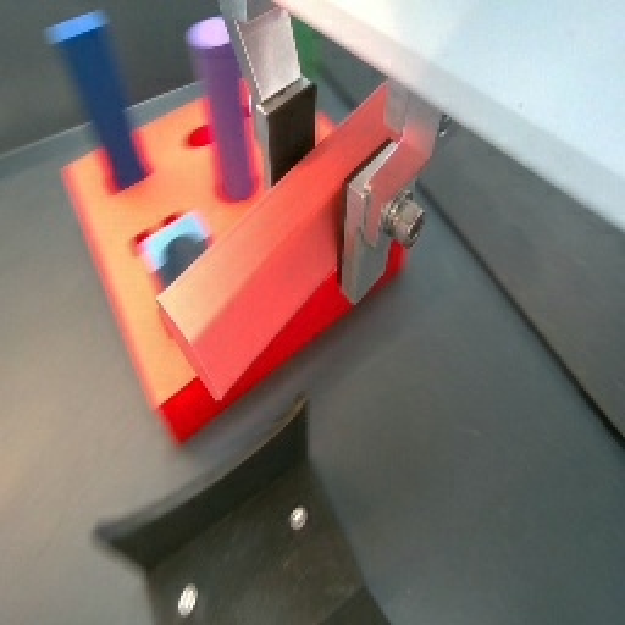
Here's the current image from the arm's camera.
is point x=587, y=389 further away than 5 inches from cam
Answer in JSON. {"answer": true}
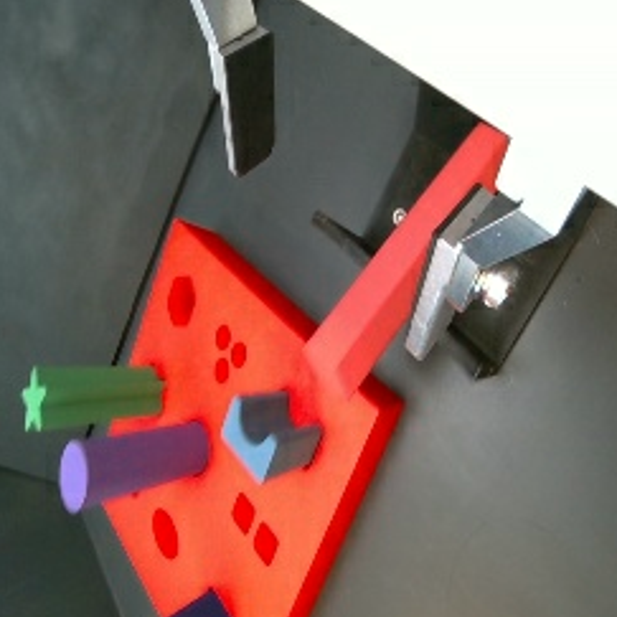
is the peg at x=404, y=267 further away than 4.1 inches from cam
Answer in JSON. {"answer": true}
